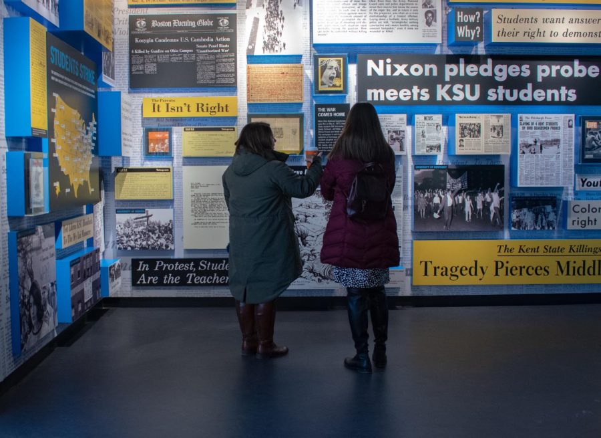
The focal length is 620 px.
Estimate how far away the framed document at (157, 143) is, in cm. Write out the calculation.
Edge pixels: (144, 141), (171, 141)
True size ~ 22.6 cm
Size in pixels = 171 - 144 = 27 px
Depth = focal length * true size / size in pixels = 620 * 22.6 / 27 = 519.0 cm
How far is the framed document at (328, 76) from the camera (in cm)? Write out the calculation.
Edge pixels: (330, 54), (330, 94)
True size ~ 31.8 cm
Size in pixels = 94 - 54 = 40 px
Depth = focal length * true size / size in pixels = 620 * 31.8 / 40 = 492.9 cm
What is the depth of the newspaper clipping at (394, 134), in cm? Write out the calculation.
Edge pixels: (396, 114), (396, 155)
True size ~ 33.5 cm
Size in pixels = 155 - 114 = 41 px
Depth = focal length * true size / size in pixels = 620 * 33.5 / 41 = 506.6 cm
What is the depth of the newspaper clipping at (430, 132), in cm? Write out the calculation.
Edge pixels: (428, 114), (428, 155)
True size ~ 33.3 cm
Size in pixels = 155 - 114 = 41 px
Depth = focal length * true size / size in pixels = 620 * 33.3 / 41 = 503.6 cm
